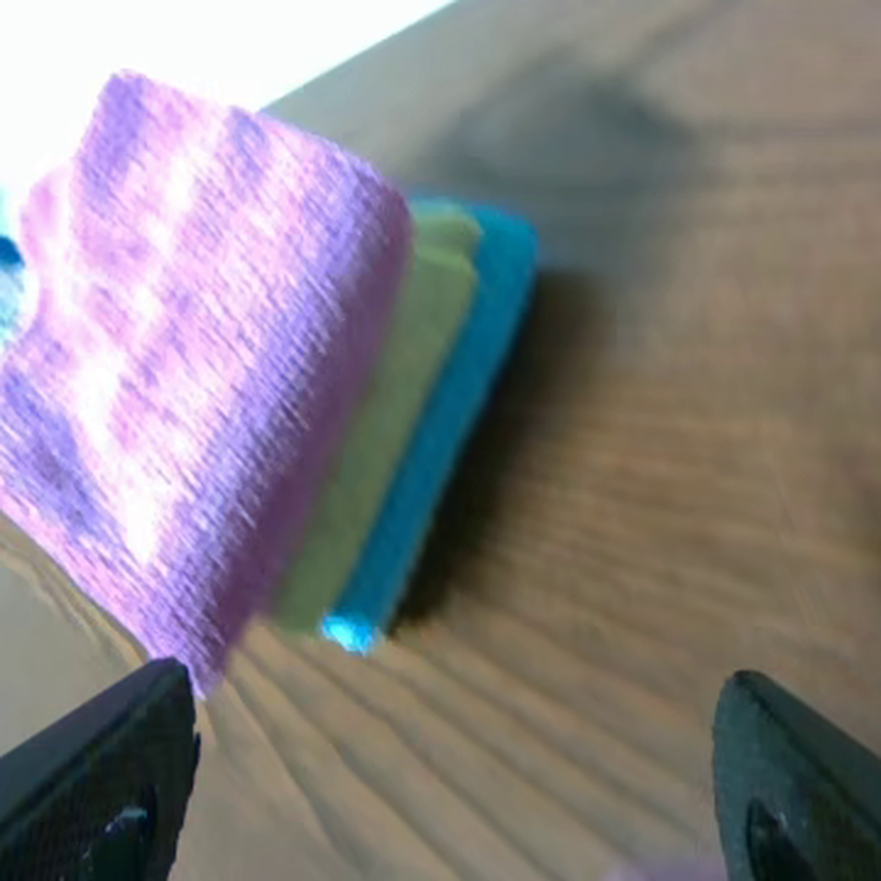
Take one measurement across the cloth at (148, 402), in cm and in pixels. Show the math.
Actual span ≈ 12.1 cm
Endpoints: (74, 577), (269, 121)
Span in the image = √((269 - 74)² + (577 - 121)²) = 496 px
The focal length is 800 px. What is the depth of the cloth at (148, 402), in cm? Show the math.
Distance from the camera = focal length × actual span / span in the image = 800 × 12.1 / 496 = 19.5 cm
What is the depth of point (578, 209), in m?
0.254
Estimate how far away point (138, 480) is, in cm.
18.7
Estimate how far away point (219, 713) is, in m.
0.293
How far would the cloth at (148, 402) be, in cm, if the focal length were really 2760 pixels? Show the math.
Distance from the camera = focal length × actual span / span in the image = 2760 × 12.1 / 496 = 67.3 cm
